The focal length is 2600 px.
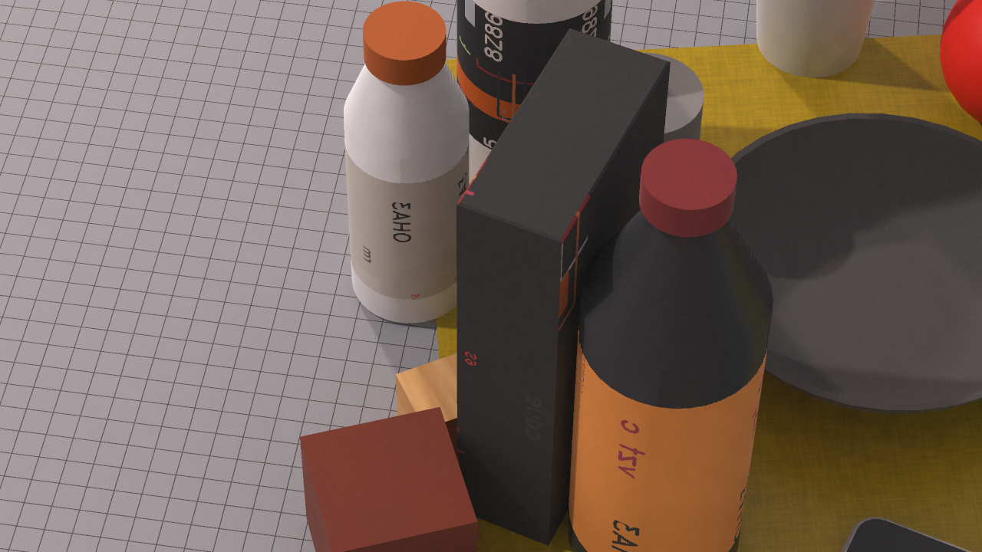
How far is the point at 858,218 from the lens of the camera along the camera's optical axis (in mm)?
1055

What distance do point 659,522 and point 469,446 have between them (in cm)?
7.7

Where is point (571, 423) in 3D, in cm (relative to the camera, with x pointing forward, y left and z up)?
(92.4, -2.9, -5.3)

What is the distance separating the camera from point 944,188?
3.446 ft

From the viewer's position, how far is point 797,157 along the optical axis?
1.050 meters

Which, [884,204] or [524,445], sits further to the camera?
[884,204]

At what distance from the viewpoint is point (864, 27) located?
43.42 inches

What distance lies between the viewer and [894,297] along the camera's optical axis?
1.031 meters

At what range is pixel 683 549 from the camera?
0.918 metres

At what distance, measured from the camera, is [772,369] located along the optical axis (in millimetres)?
968

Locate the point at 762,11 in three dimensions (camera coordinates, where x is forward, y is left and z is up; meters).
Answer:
(1.102, -0.115, 0.112)

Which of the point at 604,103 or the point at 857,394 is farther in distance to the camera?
the point at 857,394

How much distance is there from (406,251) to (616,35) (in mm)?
190

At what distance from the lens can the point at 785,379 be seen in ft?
3.166

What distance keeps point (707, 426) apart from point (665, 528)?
58 millimetres

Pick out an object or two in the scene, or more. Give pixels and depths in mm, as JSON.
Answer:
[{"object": "box", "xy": [539, 268], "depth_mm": 840}, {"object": "bottle", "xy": [405, 165], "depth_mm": 955}]

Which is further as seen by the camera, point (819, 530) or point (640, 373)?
point (819, 530)

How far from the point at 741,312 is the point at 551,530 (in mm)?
155
